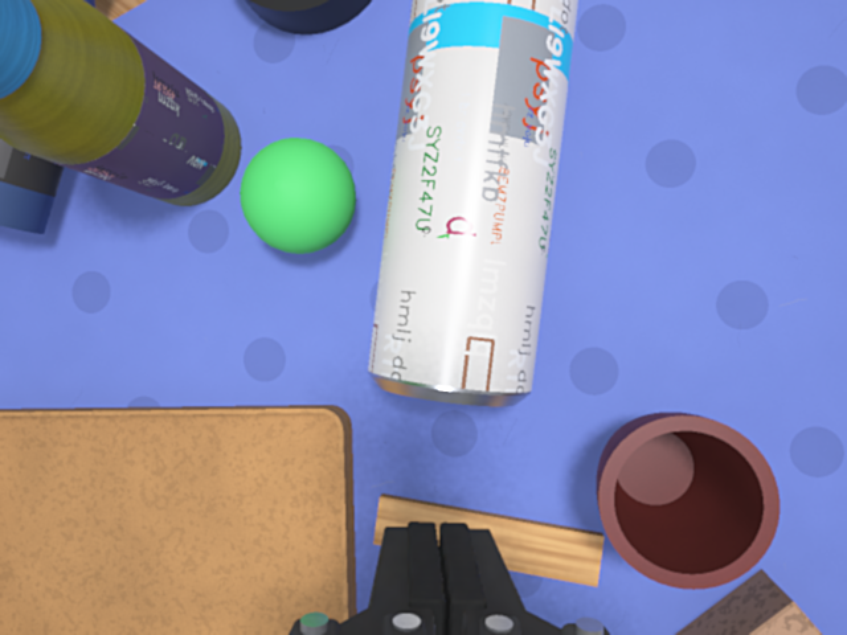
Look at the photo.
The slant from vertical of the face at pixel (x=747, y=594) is 0°.
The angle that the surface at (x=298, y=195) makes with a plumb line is 68°.
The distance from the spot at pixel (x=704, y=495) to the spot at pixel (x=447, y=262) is 0.115 meters.
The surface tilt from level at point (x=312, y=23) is 90°.
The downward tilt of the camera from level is 81°.
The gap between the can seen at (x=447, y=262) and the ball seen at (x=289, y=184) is 0.014 meters.
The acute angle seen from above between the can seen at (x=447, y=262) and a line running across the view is 83°.
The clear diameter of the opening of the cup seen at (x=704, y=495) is 0.039 meters.
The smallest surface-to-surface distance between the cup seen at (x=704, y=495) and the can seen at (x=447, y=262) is 0.028 meters.
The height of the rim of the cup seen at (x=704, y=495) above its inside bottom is 0.048 meters.
